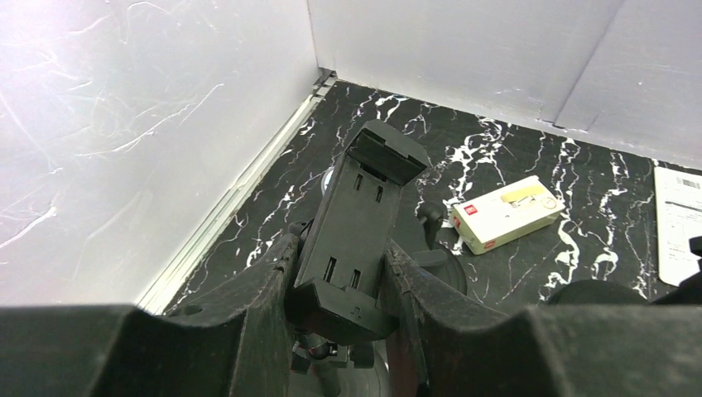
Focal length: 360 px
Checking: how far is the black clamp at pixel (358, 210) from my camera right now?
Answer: about 0.129 m
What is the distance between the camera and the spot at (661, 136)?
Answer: about 0.466 m
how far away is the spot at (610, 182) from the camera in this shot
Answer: about 0.459 m
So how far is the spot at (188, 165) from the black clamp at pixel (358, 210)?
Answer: about 0.379 m
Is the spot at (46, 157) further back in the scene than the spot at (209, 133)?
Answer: nope
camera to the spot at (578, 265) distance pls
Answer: about 0.397 m
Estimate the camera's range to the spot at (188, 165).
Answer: about 0.447 m
